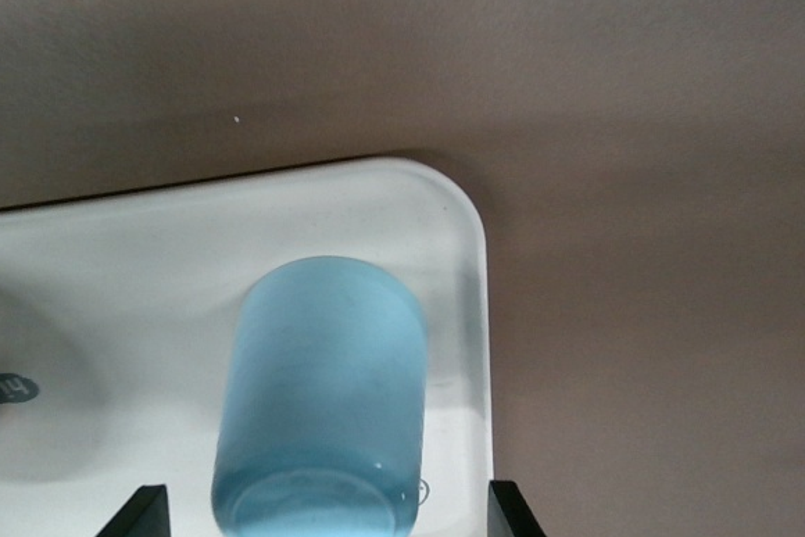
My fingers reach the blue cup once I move 0.2 cm left, 3.1 cm up and 2.0 cm back.
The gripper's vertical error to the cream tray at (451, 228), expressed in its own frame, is 8.1 cm up.
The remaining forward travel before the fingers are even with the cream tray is 3.7 cm.
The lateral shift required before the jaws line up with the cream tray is 4.1 cm right.
